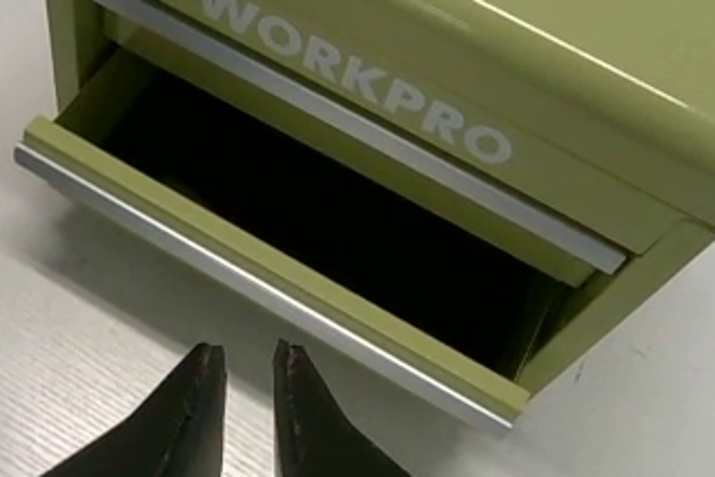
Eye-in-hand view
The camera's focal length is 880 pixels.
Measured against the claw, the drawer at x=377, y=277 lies right.
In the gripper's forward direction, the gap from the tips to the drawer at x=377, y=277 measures 0.192 meters.
